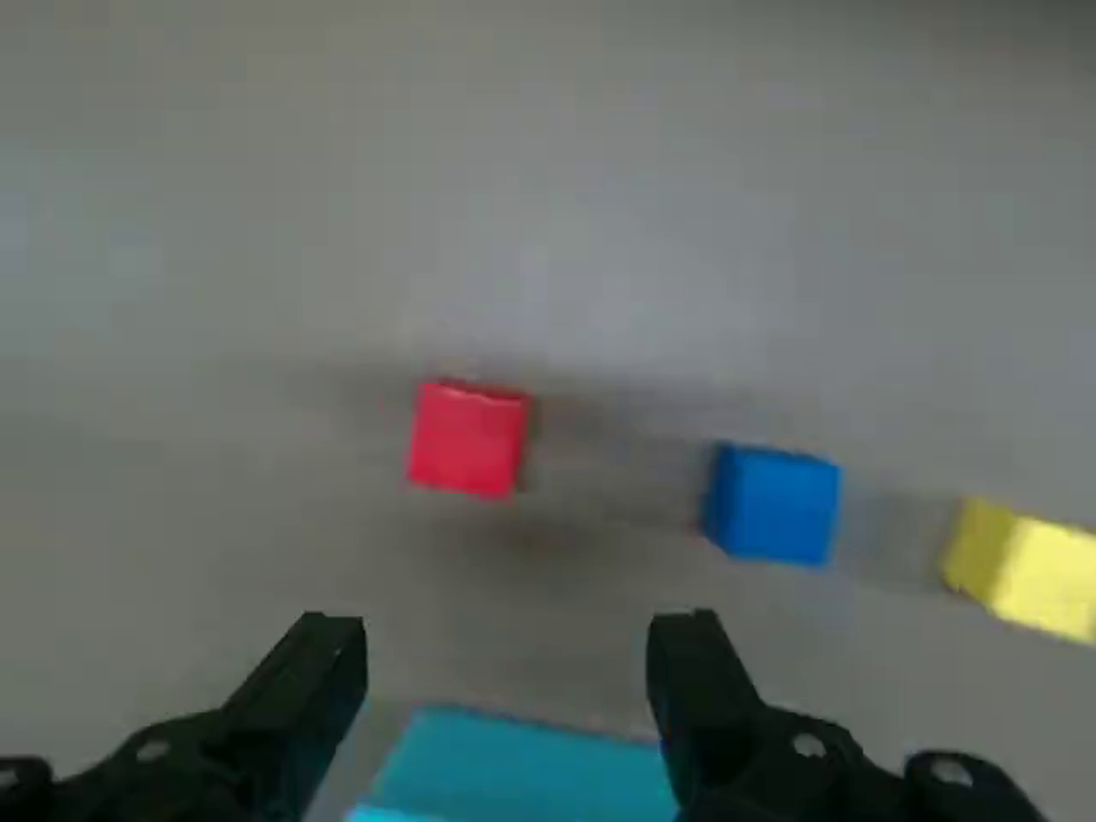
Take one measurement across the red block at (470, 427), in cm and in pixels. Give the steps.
Actual size ≈ 5.2 cm
Edge pixels: (459, 492), (478, 385)
Size in the image = sqrt((478 - 459)^2 + (492 - 385)^2) = 109 px
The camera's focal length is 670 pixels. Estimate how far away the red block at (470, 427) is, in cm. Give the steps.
Depth = focal length * actual size / size in the image = 670 * 5.2 / 109 = 32.0 cm
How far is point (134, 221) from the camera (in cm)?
35.4
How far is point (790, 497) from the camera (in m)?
0.314
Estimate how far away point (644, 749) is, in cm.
37.9
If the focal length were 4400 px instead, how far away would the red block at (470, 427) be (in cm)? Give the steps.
Depth = focal length * actual size / size in the image = 4400 * 5.2 / 109 = 209.9 cm
